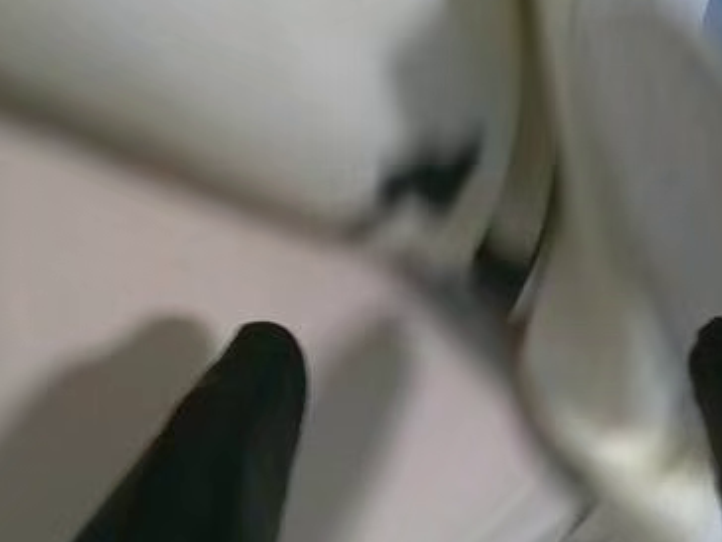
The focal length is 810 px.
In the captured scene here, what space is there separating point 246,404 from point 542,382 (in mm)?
107

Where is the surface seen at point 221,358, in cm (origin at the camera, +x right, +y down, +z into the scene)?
(-1.6, 1.0, 9.4)

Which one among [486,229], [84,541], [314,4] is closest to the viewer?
[84,541]

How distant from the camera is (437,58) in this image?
0.365 ft

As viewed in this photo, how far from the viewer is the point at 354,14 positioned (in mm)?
104

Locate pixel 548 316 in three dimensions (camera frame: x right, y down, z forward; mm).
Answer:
(39, 10, 168)

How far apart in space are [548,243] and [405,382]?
0.041 meters

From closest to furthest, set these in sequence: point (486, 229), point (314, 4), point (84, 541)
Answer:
point (84, 541)
point (314, 4)
point (486, 229)

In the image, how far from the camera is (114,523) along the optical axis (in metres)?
0.072

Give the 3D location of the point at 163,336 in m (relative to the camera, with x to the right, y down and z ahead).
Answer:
(-0.030, 0.010, 0.126)

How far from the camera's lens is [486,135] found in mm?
124

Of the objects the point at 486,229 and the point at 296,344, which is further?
the point at 486,229

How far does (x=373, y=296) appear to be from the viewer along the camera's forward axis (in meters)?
0.158

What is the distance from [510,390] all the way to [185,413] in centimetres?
11.0

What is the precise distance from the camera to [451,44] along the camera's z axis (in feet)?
0.361

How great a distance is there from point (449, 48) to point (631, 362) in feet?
0.272

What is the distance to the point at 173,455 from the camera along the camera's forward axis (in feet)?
0.253

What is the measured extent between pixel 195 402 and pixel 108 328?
4.0cm

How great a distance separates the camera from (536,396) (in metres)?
0.180

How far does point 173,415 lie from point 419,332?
0.287 ft

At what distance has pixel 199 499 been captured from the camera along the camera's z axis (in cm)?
7.2

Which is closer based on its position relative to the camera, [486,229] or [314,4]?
[314,4]

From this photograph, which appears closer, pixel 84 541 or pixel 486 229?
pixel 84 541
